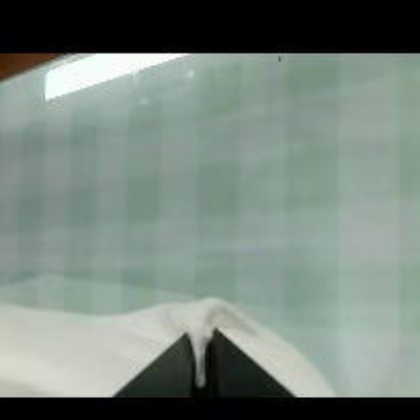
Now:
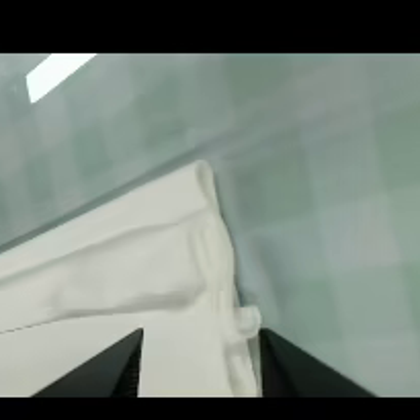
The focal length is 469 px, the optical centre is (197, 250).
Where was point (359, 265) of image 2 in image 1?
out of view
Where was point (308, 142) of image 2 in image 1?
out of view
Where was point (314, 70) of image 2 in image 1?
out of view
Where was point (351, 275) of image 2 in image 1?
out of view
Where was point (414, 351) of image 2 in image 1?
out of view
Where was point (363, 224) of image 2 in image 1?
out of view
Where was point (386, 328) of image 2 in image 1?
out of view
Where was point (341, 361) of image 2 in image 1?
out of view
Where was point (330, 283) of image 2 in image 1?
out of view
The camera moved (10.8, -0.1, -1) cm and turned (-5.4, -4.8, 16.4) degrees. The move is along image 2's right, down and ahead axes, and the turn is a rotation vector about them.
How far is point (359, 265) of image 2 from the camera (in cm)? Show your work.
Match in image 1: out of view, so can't triangulate
Estimated depth: about 26.7 cm
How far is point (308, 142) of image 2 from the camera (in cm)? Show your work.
Match in image 1: out of view, so can't triangulate
Estimated depth: about 27.4 cm
